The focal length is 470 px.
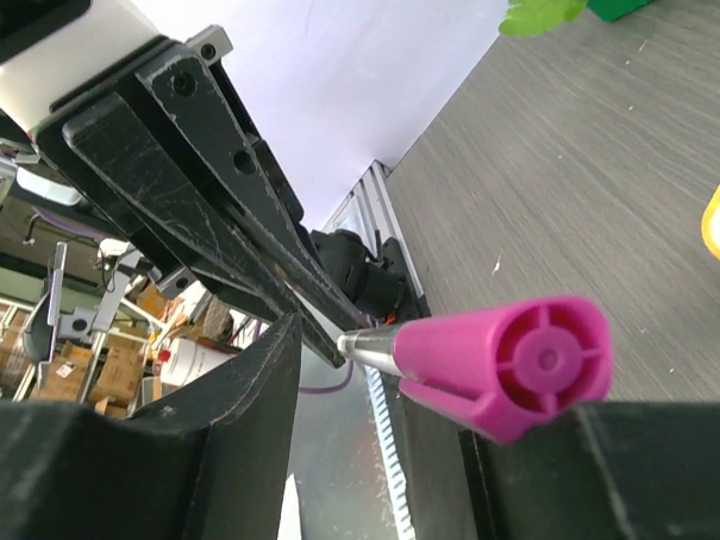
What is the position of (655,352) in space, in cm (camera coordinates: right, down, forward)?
(20.8, 5.8, 32.7)

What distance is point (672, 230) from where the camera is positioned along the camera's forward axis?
0.35 metres

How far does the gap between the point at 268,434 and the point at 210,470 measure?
0.03 meters

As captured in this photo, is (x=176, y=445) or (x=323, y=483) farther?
(x=323, y=483)

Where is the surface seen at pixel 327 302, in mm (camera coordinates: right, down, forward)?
(-12, 12, 173)

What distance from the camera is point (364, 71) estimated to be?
704 mm

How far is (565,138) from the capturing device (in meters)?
0.47

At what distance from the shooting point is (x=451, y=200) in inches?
23.37

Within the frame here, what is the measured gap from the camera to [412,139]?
799 millimetres

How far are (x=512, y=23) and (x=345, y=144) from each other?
39.0 centimetres

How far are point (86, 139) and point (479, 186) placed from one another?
477mm

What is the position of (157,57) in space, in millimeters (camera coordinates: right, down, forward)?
(-69, -72, 156)

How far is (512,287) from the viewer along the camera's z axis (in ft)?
1.50

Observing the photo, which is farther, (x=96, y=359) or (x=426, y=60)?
(x=96, y=359)

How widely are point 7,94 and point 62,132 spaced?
21 millimetres

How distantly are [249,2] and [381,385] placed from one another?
20.96 inches

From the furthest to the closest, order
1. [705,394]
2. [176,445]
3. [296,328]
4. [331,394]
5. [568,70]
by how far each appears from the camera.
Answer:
[331,394] → [568,70] → [705,394] → [296,328] → [176,445]

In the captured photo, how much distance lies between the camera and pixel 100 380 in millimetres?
3593

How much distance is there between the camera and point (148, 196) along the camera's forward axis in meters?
0.16

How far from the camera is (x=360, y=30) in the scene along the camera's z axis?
2.167 feet

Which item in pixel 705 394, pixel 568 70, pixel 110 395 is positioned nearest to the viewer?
pixel 705 394

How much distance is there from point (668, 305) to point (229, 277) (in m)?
0.31

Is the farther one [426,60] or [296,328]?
[426,60]
